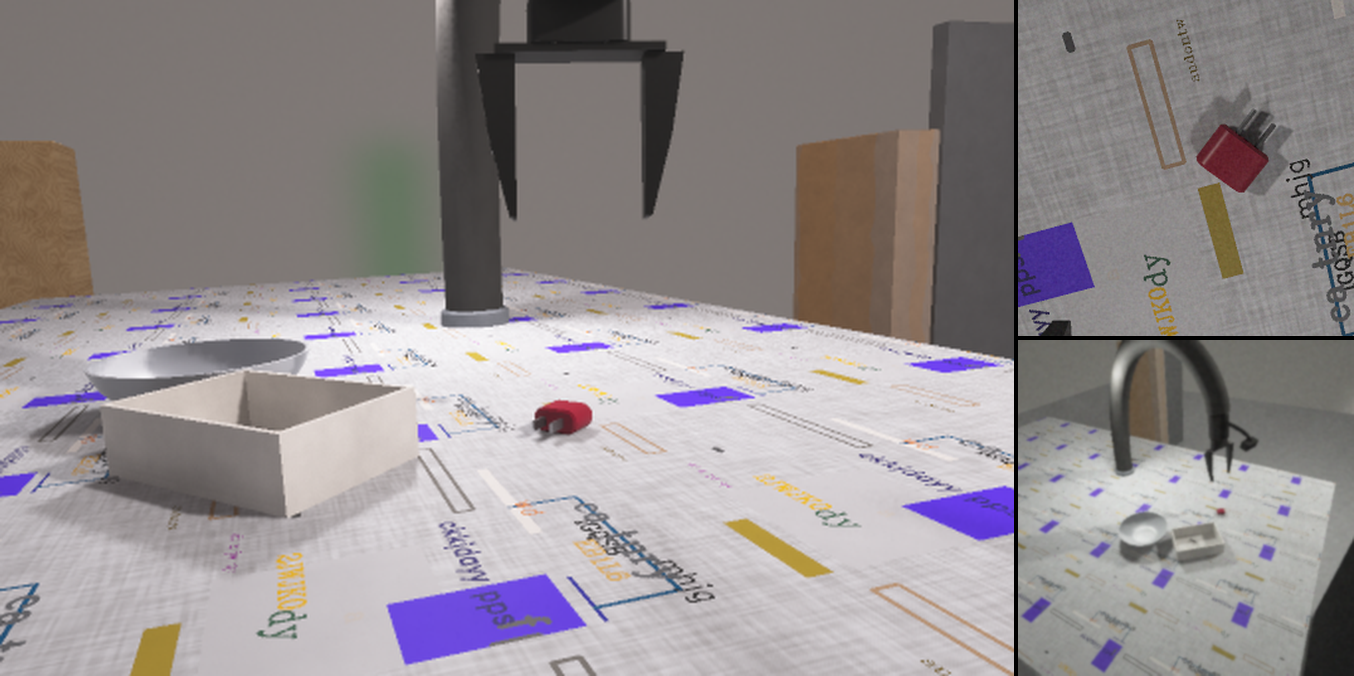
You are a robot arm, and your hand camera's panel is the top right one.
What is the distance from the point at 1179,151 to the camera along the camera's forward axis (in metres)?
0.274

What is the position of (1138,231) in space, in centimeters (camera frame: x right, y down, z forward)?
(-2.7, 3.6, 28.4)

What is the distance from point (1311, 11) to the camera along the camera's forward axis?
26.0 centimetres

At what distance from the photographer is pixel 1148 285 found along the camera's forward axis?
291mm

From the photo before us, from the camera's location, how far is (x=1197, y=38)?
0.262 metres

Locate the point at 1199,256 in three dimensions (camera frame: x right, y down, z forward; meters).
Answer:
(0.008, 0.050, 0.288)

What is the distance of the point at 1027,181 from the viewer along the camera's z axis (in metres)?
0.276

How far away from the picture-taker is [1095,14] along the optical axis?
25.8 cm

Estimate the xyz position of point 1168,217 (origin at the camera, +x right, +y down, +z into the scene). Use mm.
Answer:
(-10, 27, 283)

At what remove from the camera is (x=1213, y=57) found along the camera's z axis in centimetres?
26.4

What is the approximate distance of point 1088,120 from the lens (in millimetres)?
270

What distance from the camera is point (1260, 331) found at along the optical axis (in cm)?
29.9
